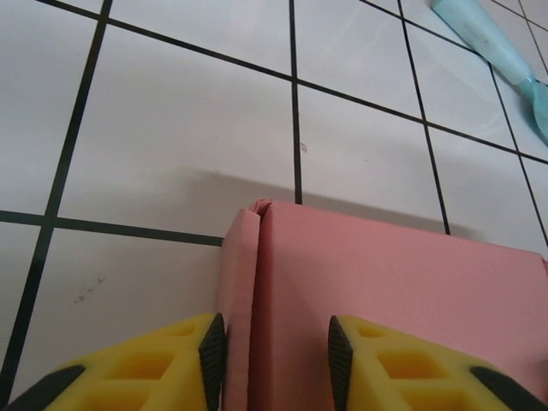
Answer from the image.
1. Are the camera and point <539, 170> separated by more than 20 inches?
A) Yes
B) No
B) No
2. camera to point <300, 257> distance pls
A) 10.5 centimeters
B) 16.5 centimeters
A) 10.5 centimeters
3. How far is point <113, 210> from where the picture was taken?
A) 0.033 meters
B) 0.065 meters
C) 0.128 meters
C) 0.128 meters
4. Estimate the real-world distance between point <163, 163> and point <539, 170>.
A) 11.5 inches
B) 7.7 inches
A) 11.5 inches
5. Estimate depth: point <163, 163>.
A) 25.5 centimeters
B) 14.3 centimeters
B) 14.3 centimeters
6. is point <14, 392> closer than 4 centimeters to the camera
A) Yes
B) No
B) No
